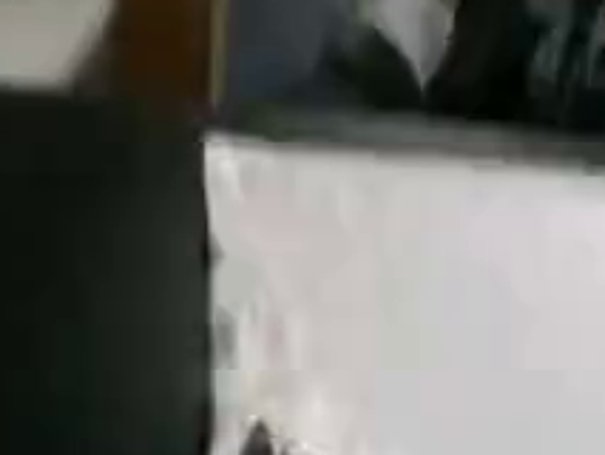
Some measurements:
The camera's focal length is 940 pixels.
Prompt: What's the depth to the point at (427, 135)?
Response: The depth is 27.5 inches.

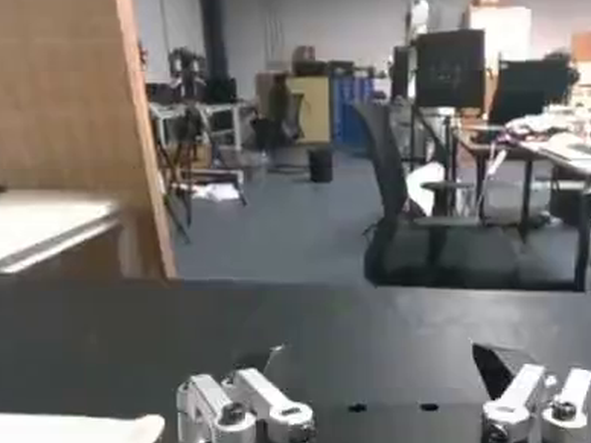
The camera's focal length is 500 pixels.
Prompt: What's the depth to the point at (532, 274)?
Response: The depth is 106.1 inches.

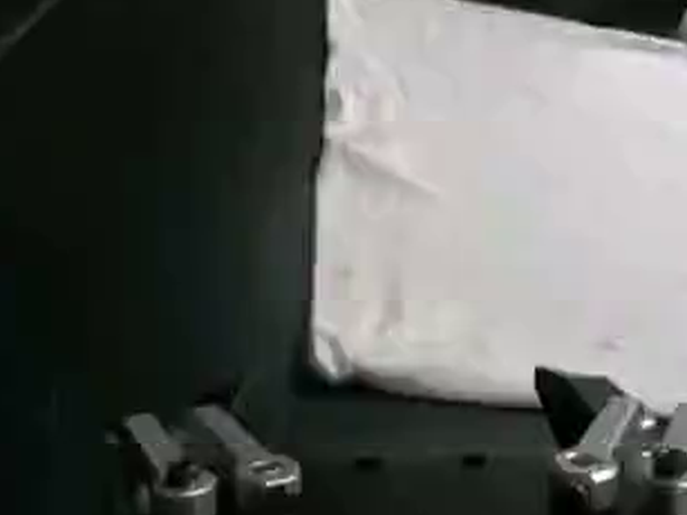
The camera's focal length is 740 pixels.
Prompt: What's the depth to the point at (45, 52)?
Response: The depth is 18.7 inches.

